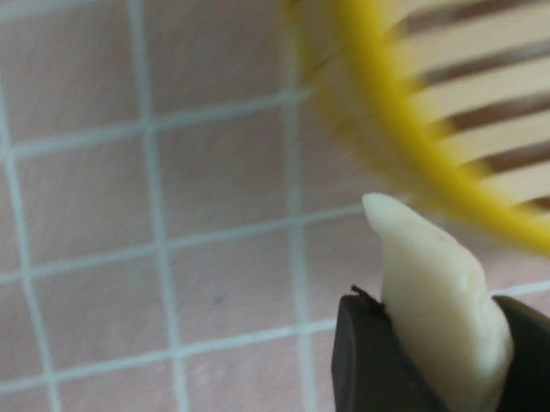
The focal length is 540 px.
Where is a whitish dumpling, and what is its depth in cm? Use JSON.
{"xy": [448, 320], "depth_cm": 9.5}
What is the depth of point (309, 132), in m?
0.18
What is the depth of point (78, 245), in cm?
18.7
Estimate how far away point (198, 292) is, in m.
0.19
